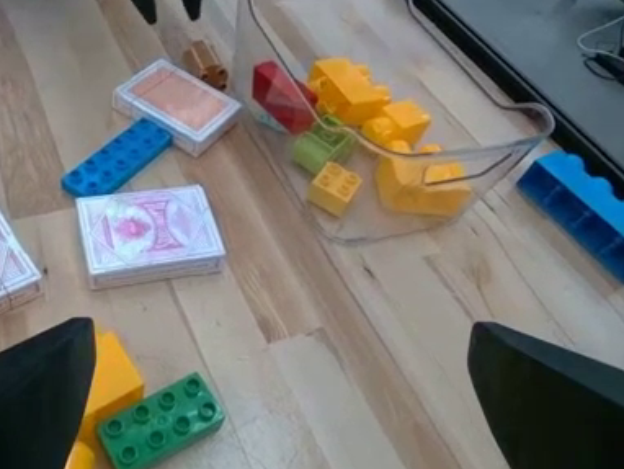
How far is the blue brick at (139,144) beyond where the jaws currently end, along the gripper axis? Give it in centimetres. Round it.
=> About 33 centimetres.
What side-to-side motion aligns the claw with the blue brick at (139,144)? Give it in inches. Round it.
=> My estimate is 3 inches left.
